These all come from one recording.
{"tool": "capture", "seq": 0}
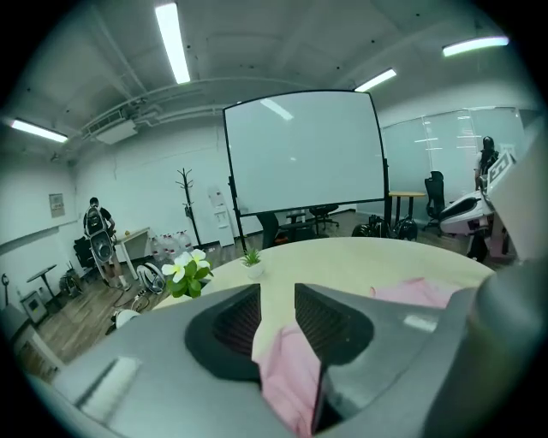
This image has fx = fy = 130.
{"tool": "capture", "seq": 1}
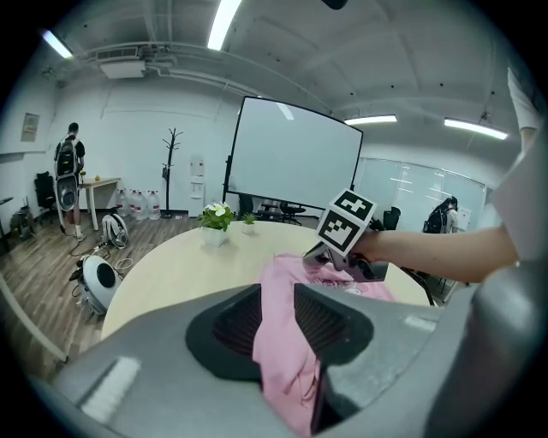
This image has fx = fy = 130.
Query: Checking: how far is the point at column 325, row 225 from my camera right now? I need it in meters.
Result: 0.2 m
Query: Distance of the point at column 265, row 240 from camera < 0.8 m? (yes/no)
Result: Yes
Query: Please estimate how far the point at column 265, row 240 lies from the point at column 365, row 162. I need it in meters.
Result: 4.1 m
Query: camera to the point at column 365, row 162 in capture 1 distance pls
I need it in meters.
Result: 3.1 m
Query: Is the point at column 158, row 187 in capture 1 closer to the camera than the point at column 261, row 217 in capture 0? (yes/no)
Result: No
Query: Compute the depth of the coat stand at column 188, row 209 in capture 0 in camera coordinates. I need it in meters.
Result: 2.3 m
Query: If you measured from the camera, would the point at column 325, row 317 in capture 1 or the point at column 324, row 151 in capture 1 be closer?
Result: The point at column 325, row 317 in capture 1
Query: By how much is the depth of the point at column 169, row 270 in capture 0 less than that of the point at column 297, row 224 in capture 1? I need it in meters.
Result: 3.3 m
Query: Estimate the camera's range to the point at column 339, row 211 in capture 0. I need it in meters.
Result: 3.9 m
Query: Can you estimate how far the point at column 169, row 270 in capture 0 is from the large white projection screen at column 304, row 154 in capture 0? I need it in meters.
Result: 0.9 m
